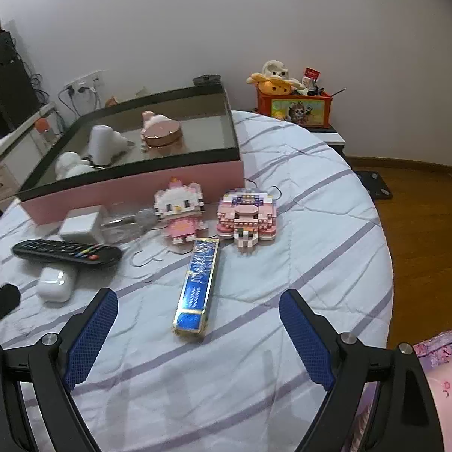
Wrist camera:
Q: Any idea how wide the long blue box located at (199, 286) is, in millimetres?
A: 20 mm.
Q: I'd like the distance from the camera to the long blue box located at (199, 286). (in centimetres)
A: 16.0 cm.
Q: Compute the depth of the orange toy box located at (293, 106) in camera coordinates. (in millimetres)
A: 823 mm.
